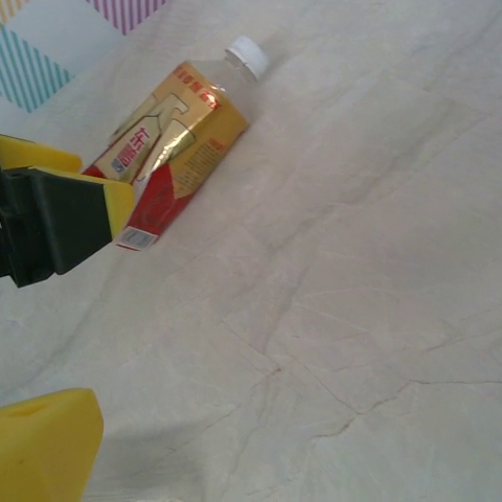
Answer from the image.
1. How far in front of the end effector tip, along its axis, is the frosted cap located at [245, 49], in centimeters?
26.4 cm
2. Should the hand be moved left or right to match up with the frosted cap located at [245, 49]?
Left
